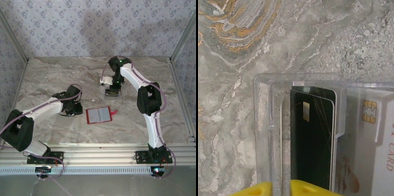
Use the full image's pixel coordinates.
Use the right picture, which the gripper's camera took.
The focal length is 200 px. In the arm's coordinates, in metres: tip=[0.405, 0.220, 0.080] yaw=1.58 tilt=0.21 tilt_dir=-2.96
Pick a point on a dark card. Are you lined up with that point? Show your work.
Dark card: pixel (311, 140)
Spot straight below the gripper: (280, 136)
Gap right in the image ≈ 0.019 m
Gap up in the image ≈ 0.012 m
Image right, in the arm's axes = (cos(yaw), sin(yaw)) = (cos(1.58), sin(1.58)) = (-0.009, 1.000)
Image up, in the arm's axes = (-sin(yaw), cos(yaw)) = (-1.000, -0.009)
Move = gap right × image right + gap up × image up = 0.019 × (-0.009, 1.000) + 0.012 × (-1.000, -0.009) = (-0.012, 0.019) m
Goal = tip + move = (0.405, 0.220) + (-0.012, 0.019) = (0.393, 0.239) m
Length of the move = √((-0.012)² + 0.019²) = 0.022 m
Lined up (within 0.02 m)? 0.022 ≥ 0.02, so no
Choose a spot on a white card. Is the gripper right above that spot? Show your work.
White card: pixel (391, 150)
Spot straight below the gripper: (280, 136)
Gap right in the image ≈ 0.053 m
Gap up in the image ≈ 0.016 m (measured in the arm's xy plane; from this camera angle, the point appears below the landing spot)
Image right, in the arm's axes = (cos(yaw), sin(yaw)) = (cos(1.58), sin(1.58)) = (-0.009, 1.000)
Image up, in the arm's axes = (-sin(yaw), cos(yaw)) = (-1.000, -0.009)
Move = gap right × image right + gap up × image up = 0.053 × (-0.009, 1.000) + 0.016 × (-1.000, -0.009) = (-0.016, 0.053) m
Goal = tip + move = (0.405, 0.220) + (-0.016, 0.053) = (0.389, 0.273) m
Length of the move = √((-0.016)² + 0.053²) = 0.055 m
Lined up (within 0.02 m)? 0.055 ≥ 0.02, so no
